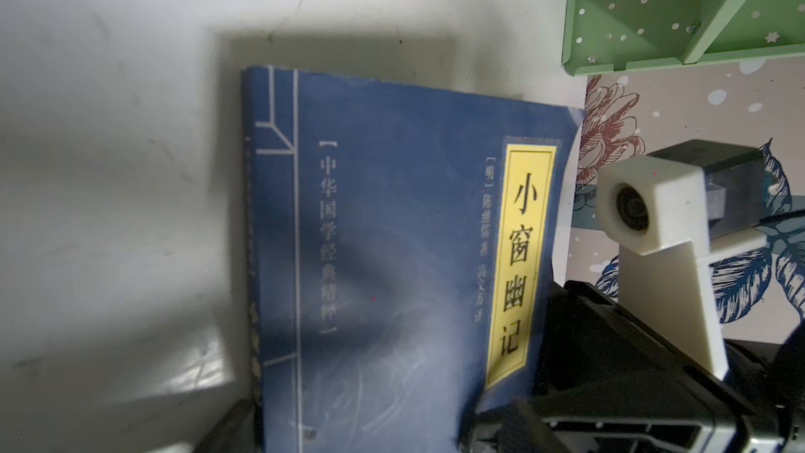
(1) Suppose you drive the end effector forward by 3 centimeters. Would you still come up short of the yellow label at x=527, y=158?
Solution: Yes.
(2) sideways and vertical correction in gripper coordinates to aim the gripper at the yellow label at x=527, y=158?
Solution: Right: 6.0 centimeters and up: 4.4 centimeters.
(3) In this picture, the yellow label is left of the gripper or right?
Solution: Right.
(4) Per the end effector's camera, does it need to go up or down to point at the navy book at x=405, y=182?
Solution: Up.
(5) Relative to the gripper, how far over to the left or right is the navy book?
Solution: Right: 0.9 centimeters.
